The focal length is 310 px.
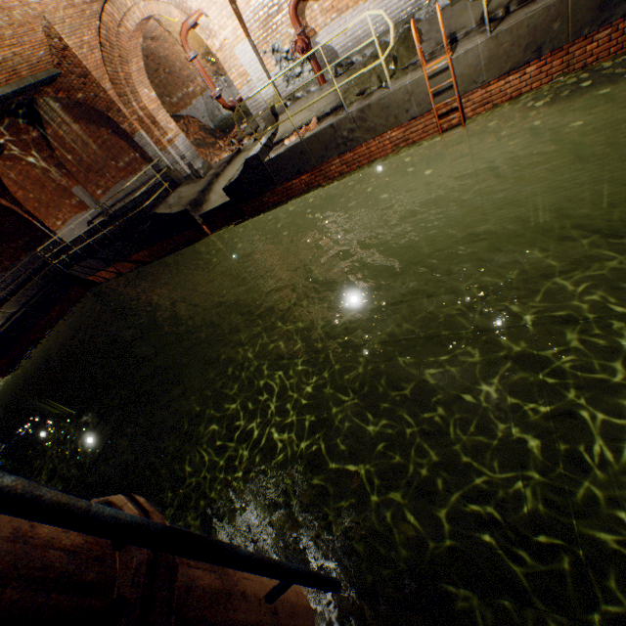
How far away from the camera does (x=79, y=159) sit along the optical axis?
1241cm

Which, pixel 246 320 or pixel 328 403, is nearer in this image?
pixel 328 403

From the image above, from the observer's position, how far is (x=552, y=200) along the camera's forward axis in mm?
7203

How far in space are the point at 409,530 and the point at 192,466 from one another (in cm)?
916

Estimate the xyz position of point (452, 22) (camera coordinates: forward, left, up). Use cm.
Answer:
(654, -291, 608)

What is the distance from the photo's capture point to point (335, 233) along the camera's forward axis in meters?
9.37

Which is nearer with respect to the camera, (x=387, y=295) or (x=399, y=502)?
(x=399, y=502)

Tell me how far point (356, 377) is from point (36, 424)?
18222 mm

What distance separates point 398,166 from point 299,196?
2.70 m

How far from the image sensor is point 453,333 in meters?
7.91

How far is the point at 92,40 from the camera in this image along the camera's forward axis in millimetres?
8703

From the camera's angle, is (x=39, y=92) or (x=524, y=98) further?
(x=39, y=92)

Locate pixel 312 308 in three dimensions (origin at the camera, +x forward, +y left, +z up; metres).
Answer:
(11.05, 0.02, 0.16)

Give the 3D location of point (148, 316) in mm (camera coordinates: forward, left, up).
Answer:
(16141, 8499, -177)

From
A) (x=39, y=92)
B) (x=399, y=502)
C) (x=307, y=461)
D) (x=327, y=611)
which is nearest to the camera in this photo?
(x=327, y=611)

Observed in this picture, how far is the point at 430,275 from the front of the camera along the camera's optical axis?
8.99 m

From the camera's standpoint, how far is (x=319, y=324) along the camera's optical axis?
419 inches

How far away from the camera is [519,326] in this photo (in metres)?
7.18

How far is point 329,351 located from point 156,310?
32.9ft

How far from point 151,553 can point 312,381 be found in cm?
815

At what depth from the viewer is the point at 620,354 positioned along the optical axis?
5992 millimetres

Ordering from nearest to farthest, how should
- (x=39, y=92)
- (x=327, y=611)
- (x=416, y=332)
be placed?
(x=327, y=611)
(x=416, y=332)
(x=39, y=92)

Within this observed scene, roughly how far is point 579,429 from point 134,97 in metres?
14.4
